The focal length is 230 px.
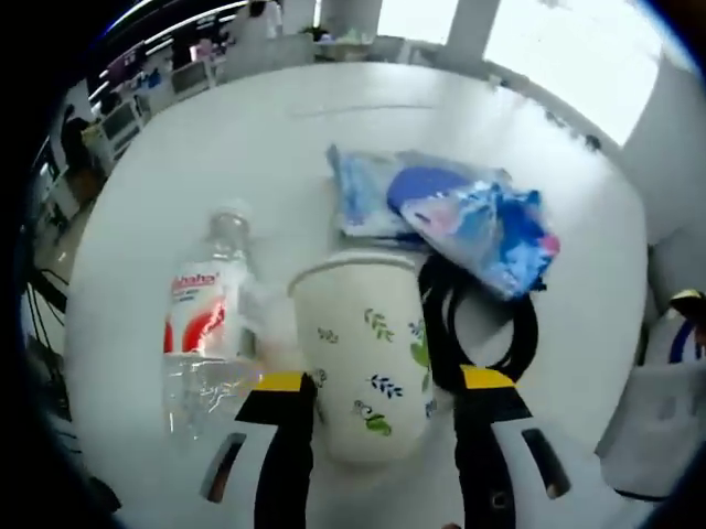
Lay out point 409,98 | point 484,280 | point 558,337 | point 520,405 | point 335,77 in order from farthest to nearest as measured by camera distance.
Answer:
point 335,77
point 409,98
point 558,337
point 484,280
point 520,405

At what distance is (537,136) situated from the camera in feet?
1.537

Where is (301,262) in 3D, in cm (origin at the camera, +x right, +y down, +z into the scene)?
(-5.5, -0.6, 16.7)

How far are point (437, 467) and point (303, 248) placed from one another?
0.599 ft

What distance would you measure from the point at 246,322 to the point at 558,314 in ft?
0.819

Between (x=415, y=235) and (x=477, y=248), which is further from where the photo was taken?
(x=415, y=235)

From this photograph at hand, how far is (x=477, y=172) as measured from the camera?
9.44 inches

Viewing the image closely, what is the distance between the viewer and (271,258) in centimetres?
16.6

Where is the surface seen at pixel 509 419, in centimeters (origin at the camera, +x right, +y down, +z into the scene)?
(4.7, 5.2, 6.1)

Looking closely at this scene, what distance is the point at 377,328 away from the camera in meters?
0.088

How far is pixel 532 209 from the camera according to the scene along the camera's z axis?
7.30 inches

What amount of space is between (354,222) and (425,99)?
1.455ft

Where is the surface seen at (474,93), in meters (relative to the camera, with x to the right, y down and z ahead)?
(0.346, -0.627, 0.594)

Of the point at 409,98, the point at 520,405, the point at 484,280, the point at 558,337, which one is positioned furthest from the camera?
the point at 409,98

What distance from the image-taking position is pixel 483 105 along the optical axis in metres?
0.507

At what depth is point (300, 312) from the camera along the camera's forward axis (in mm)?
95

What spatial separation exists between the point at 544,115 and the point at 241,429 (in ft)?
4.956

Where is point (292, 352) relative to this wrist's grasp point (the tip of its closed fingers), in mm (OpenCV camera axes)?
(-50, 0, 10)

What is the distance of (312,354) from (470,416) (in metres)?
0.067

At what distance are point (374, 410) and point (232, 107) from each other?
56.8cm

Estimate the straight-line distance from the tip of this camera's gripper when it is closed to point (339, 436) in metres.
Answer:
0.050

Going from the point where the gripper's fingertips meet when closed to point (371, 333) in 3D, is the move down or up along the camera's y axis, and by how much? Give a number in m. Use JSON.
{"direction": "up", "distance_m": 0.027}

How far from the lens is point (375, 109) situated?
1.118 ft

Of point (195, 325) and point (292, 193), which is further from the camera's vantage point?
point (292, 193)

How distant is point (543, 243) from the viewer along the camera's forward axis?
181 millimetres

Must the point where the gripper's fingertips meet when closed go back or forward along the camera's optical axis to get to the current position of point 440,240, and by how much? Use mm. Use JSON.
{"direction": "forward", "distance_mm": 20}

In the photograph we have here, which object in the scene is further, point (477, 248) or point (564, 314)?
point (564, 314)
